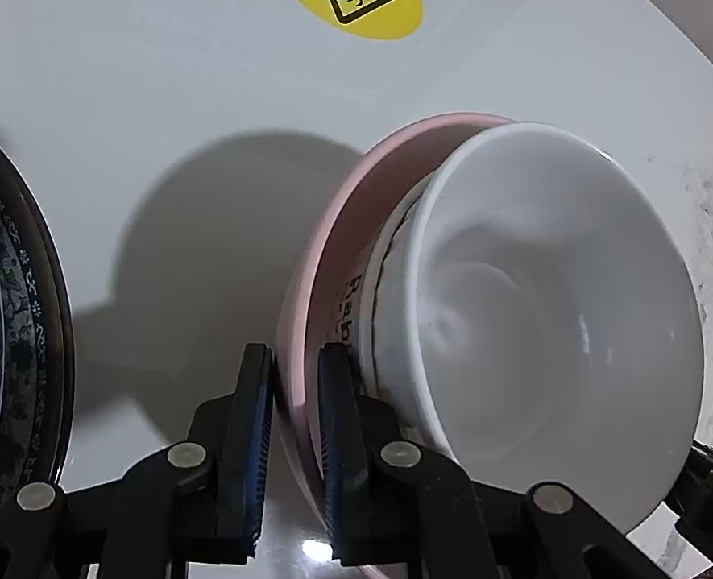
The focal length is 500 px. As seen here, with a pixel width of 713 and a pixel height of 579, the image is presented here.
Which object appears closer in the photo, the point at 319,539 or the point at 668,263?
the point at 668,263

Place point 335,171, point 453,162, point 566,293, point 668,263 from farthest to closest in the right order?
point 335,171 → point 566,293 → point 668,263 → point 453,162

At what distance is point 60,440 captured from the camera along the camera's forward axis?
0.416 ft

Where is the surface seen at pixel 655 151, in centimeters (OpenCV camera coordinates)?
(28.1, -11.7, 38.7)

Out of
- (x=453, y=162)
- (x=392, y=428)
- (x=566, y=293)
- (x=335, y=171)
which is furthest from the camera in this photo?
(x=335, y=171)

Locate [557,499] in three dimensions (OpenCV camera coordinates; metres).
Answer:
(0.033, 0.034, 0.070)

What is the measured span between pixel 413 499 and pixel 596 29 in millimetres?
494

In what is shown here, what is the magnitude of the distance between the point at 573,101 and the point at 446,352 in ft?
0.894

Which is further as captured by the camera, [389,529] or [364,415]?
[364,415]

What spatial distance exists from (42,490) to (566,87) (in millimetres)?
393

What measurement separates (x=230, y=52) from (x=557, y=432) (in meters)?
0.215

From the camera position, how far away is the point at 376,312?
0.105m

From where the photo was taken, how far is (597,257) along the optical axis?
0.160 meters

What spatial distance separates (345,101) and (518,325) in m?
0.138

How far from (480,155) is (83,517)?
0.393ft

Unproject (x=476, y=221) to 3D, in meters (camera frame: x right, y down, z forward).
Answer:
(0.039, -0.021, 0.156)

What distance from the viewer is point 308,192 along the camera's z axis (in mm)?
212

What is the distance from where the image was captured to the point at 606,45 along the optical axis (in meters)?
0.401

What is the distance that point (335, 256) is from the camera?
0.131 metres

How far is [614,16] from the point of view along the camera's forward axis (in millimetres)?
443

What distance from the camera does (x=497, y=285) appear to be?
0.563ft

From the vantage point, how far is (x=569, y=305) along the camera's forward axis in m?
0.169

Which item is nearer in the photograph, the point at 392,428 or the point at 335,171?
the point at 392,428
